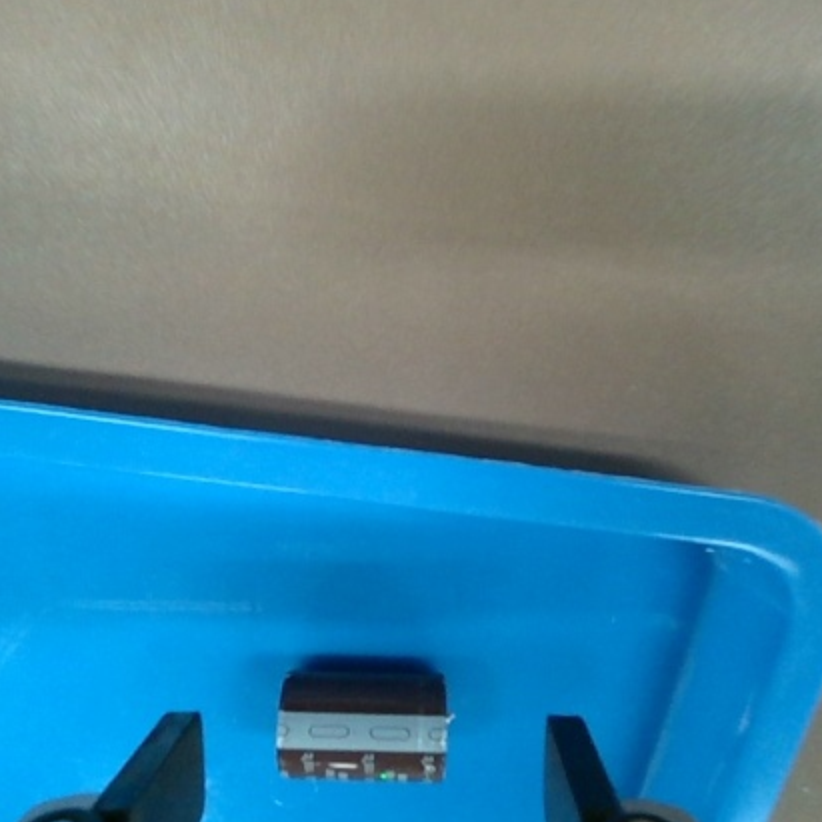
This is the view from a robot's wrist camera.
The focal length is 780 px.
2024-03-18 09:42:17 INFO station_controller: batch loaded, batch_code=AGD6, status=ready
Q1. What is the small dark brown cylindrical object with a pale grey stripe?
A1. It appears to be an electrolytic capacitor.

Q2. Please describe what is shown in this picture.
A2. The picture shows a dark brown cylindrical component with a pale stripe lying in a blue plastic tray on a brownish surface, with two dark gripper fingers visible at the bottom edge.

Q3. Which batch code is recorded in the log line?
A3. AGD6

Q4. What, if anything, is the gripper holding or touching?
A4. Nothing; the gripper is open.

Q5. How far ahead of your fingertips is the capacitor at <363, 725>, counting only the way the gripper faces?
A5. 3.7 cm

